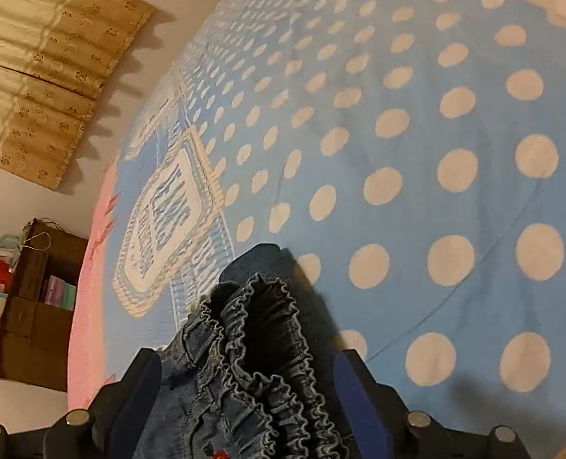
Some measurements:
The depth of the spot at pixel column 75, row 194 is 2.145 m.
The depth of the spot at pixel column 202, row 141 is 0.498 m.
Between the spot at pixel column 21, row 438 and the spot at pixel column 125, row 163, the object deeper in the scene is the spot at pixel column 125, row 163.
